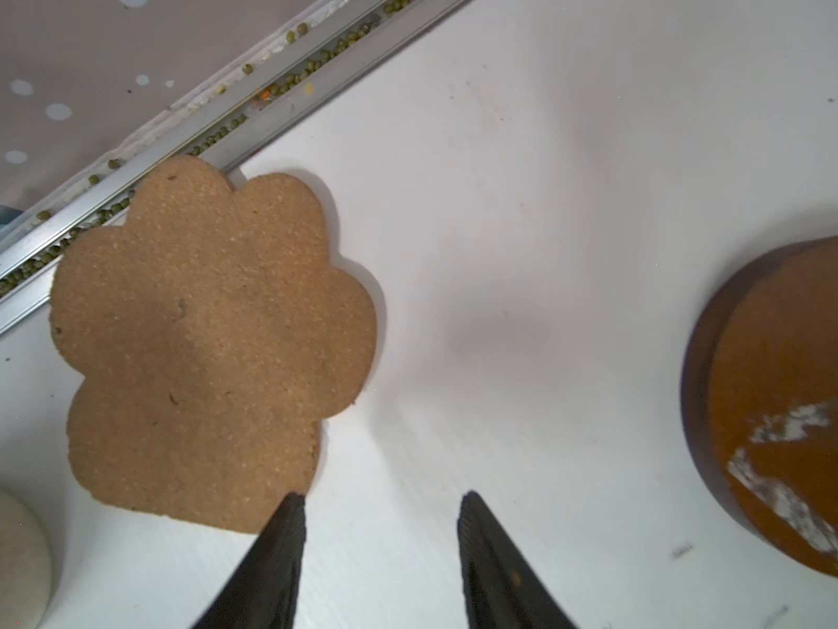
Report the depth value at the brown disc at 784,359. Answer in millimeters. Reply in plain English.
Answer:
The camera is 121 mm from the brown disc at 784,359.
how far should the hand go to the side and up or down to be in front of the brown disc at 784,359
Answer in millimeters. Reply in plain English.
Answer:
Needs 141 mm to the right and 18 mm up to point at the brown disc at 784,359.
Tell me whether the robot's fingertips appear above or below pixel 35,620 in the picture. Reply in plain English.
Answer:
In the picture, the robot's fingertips are above pixel 35,620.
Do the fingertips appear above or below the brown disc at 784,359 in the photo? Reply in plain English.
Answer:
In the photo, the fingertips are below the brown disc at 784,359.
